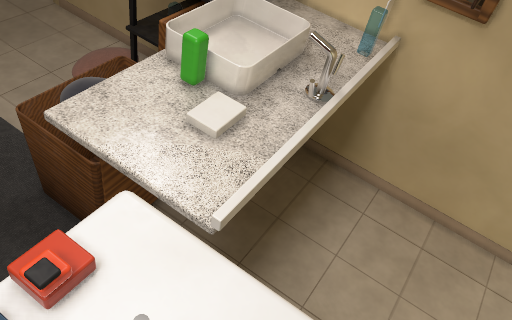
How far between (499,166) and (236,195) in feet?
5.134

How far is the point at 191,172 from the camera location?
1336mm

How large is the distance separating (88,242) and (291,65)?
1.156 metres

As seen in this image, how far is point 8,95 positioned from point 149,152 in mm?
1801

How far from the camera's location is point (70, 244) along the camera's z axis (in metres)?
0.955

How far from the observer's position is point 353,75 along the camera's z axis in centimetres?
188.5

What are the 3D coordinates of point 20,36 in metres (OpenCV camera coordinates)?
(-1.671, -0.876, 3.119)

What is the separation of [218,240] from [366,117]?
1056mm

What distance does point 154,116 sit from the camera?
148.5 cm

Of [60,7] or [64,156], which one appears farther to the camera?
[60,7]

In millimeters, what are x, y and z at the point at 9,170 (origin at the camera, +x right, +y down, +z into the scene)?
(-1269, 54, 2262)

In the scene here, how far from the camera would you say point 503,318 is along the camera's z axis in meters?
2.172

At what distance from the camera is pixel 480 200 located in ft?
7.627

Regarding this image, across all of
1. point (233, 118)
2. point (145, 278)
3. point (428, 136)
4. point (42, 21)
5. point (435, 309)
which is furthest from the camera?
point (42, 21)

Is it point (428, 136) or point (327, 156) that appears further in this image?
point (327, 156)

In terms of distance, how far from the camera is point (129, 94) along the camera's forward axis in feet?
5.061

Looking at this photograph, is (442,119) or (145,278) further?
(442,119)

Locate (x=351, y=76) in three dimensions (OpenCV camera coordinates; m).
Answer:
(0.408, -0.357, 1.877)

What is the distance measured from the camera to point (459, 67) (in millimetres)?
2025

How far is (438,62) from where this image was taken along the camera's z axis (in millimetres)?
2066

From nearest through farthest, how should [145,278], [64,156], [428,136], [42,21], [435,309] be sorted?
1. [145,278]
2. [64,156]
3. [435,309]
4. [428,136]
5. [42,21]

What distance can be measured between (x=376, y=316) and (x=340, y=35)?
52.96 inches

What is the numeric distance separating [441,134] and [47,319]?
78.19 inches
